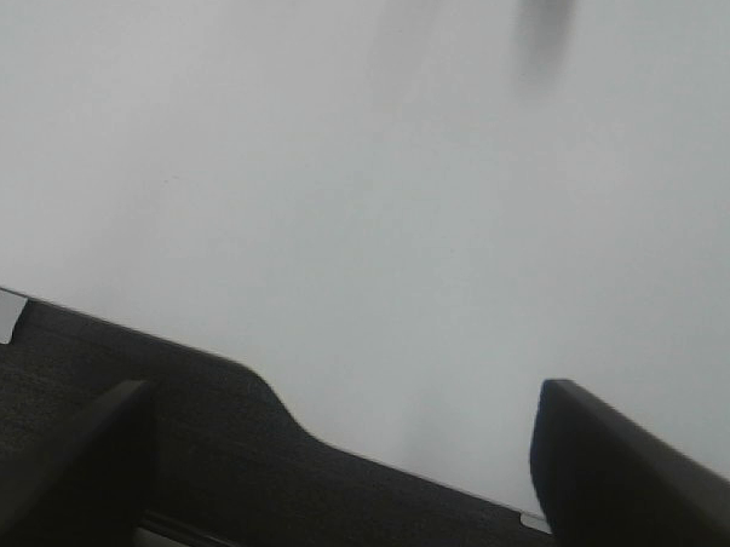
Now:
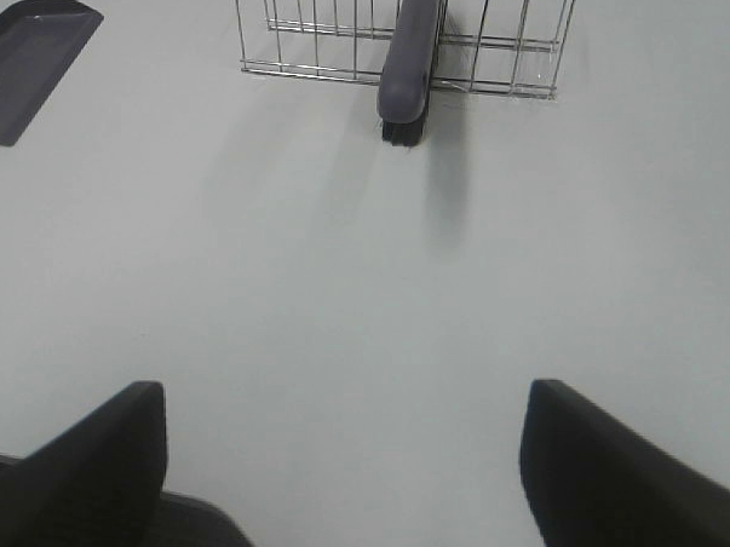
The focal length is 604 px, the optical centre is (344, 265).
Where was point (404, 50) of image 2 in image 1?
out of view
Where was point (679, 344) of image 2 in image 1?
out of view
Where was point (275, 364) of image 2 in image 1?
[319, 226]
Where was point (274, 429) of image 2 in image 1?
[313, 298]
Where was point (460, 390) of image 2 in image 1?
[523, 274]
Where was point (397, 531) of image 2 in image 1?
[434, 417]
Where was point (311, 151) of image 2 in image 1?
out of view
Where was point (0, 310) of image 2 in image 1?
[27, 137]
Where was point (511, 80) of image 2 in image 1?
out of view
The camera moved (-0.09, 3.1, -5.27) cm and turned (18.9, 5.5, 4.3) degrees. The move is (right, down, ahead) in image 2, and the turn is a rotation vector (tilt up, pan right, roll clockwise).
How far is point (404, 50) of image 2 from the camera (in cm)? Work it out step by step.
Match in image 1: out of view, so can't triangulate
Depth by eye ~ 37.6 cm
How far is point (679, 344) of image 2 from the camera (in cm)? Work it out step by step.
Match in image 1: out of view, so can't triangulate
Depth by eye ~ 39.7 cm
